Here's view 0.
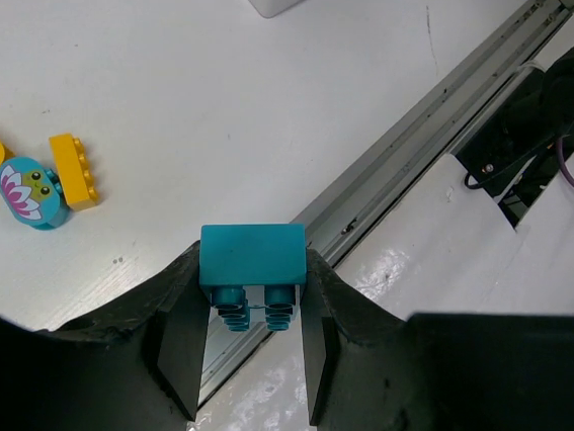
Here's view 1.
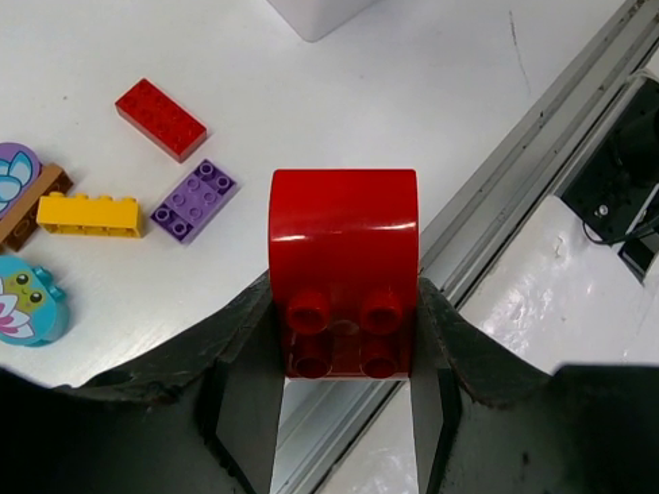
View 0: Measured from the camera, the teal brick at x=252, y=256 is 12.0 centimetres away.
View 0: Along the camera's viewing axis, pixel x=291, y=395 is 38.1 centimetres out.
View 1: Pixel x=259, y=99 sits 45.5 centimetres from the camera.
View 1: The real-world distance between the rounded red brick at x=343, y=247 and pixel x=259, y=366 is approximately 3.0 centimetres.
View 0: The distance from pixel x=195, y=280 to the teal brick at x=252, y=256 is 1.8 centimetres.
